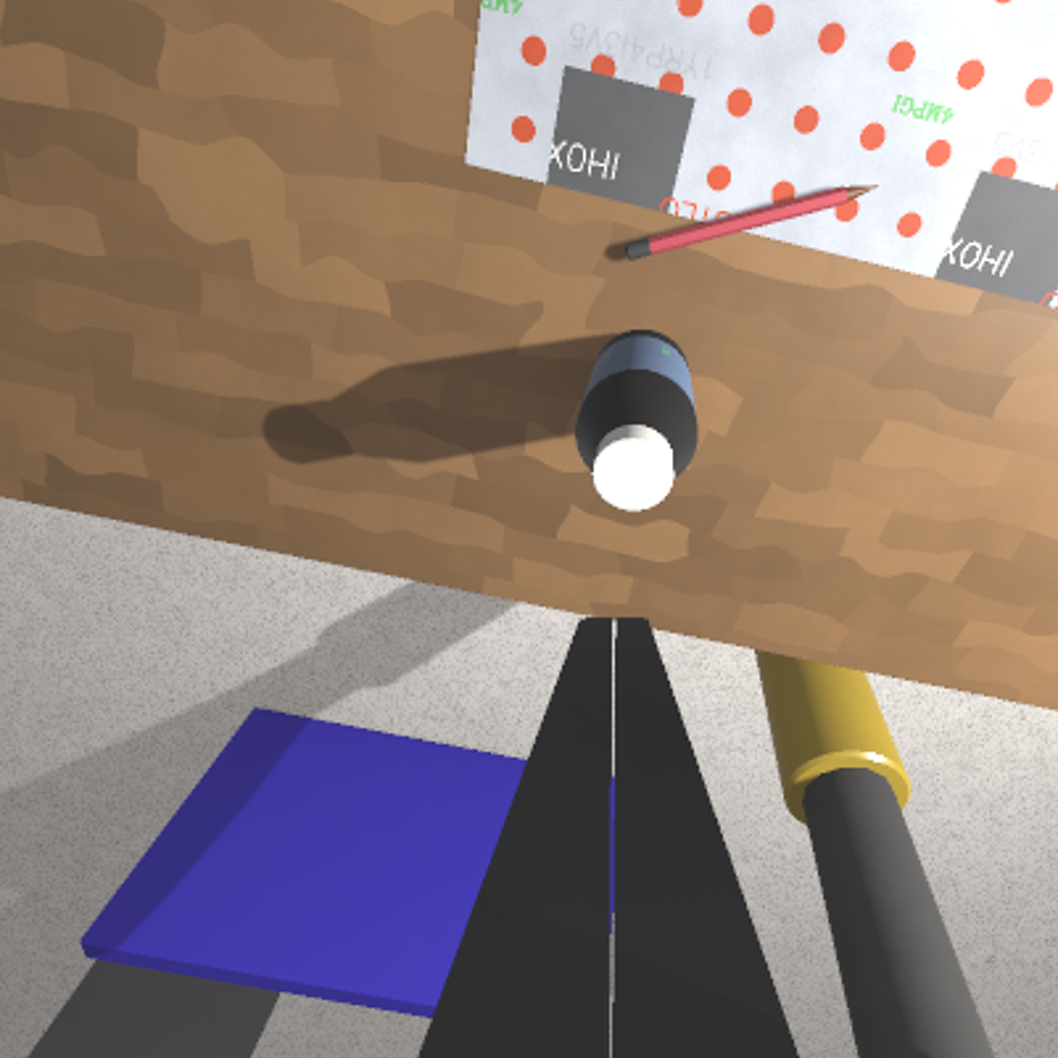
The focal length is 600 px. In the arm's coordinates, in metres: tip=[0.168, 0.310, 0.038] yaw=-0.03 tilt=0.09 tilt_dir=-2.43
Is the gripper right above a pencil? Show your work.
Pencil: pixel (745, 220)
Where the gripper would land: (631, 442)
Error right in the image ≈ 0.049 m
Error up in the image ≈ 0.067 m
Image right, in the arm's axes = (cos(yaw), sin(yaw)) = (cos(-0.03), sin(-0.03)) = (1.000, -0.030)
Image up, in the arm's axes = (-sin(yaw), cos(yaw)) = (0.030, 1.000)
Move = error right · image right + error up · image up = 0.049 · (1.000, -0.030) + 0.067 · (0.030, 1.000) = (0.051, 0.066) m
New position = tip + move = (0.168, 0.310) + (0.051, 0.066) = (0.219, 0.376) m
Length of the move = √(0.051² + 0.066²) = 0.083 m
Lined up (within 0.02 m)? 0.083 ≥ 0.02, so no
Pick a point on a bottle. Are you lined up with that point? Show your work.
Bottle: pixel (637, 420)
Where the gripper would land: (631, 442)
Error right in the image ≈ 0.002 m
Error up in the image ≈ 0.001 m
Image right, in the arm's axes = (cos(yaw), sin(yaw)) = (cos(-0.03), sin(-0.03)) = (1.000, -0.030)
Image up, in the arm's axes = (-sin(yaw), cos(yaw)) = (0.030, 1.000)
Move = error right · image right + error up · image up = 0.002 · (1.000, -0.030) + 0.001 · (0.030, 1.000) = (0.002, 0.001) m
New position = tip + move = (0.168, 0.310) + (0.002, 0.001) = (0.170, 0.311) m
Length of the move = √(0.002² + 0.001²) = 0.002 m
Lined up (within 0.02 m)? 0.002 < 0.02, so yes
